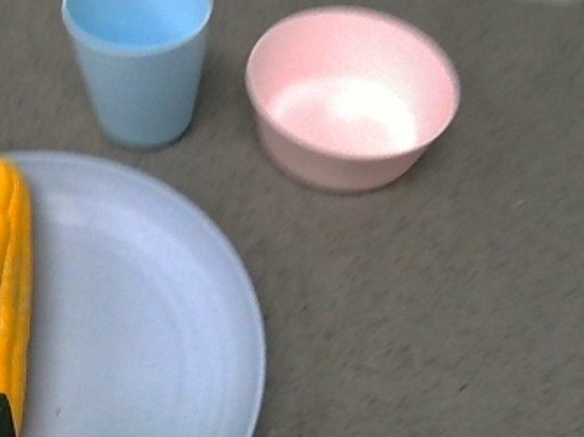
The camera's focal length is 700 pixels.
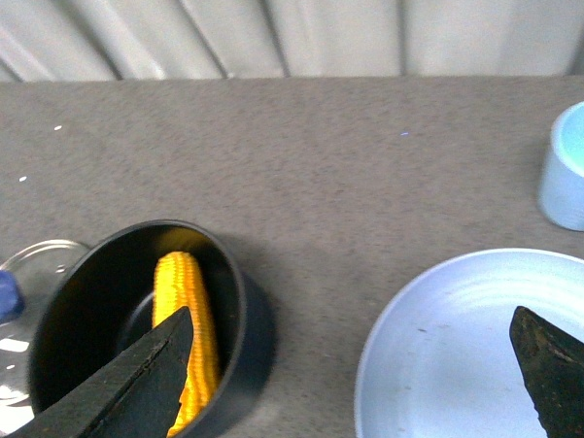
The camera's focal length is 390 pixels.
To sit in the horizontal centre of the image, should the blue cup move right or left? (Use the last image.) left
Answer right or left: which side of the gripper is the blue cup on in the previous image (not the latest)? left
